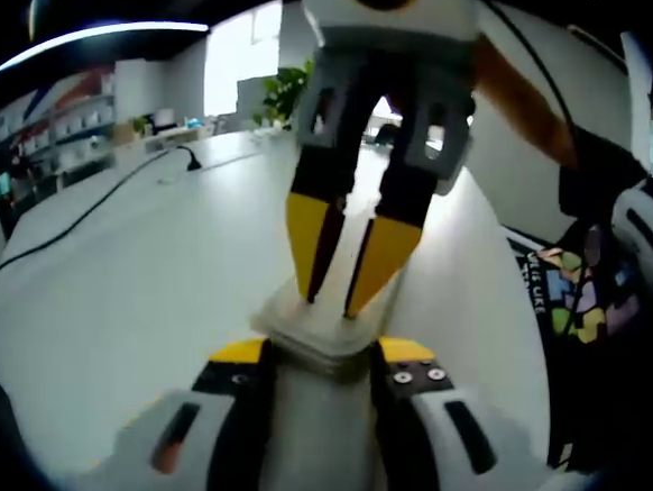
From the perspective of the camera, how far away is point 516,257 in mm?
326

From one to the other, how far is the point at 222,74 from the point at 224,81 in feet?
0.483

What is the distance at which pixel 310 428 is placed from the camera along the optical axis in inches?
3.30

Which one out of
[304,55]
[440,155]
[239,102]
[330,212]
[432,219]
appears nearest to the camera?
[440,155]

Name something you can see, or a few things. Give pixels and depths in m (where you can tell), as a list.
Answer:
- black cable (93, 207)
- white tabletop (126, 273): 0.155 m
- case (321, 335): 0.102 m

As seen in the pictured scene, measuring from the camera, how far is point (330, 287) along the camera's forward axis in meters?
0.139

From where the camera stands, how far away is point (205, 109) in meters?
3.102

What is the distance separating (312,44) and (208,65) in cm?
206.2

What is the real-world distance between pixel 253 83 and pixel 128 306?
3026 millimetres

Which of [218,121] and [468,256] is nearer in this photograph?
[468,256]

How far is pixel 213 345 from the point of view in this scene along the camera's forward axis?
11.8 cm

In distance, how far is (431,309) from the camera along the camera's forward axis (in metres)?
0.152

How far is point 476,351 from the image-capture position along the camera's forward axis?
0.118 m

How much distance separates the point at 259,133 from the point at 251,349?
120.3 centimetres

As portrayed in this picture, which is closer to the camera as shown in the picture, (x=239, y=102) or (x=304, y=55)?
(x=304, y=55)

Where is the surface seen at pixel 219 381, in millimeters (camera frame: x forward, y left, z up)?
(67, 37, -48)

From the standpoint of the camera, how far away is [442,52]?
6.8cm

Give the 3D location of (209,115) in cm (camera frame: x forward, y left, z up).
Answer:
(306.6, 192.4, 211.1)
